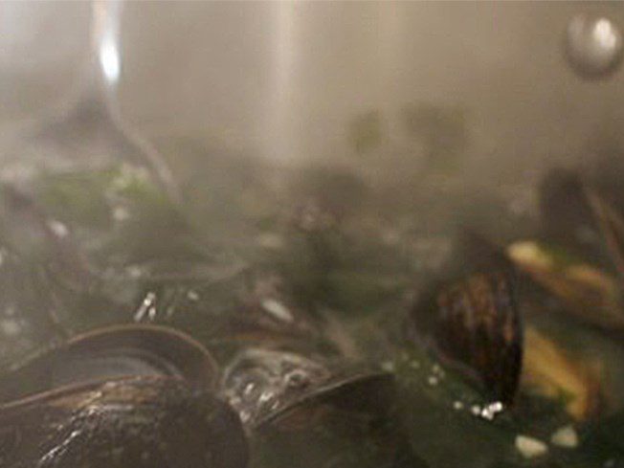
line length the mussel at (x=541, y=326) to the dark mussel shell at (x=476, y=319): 3.4 cm
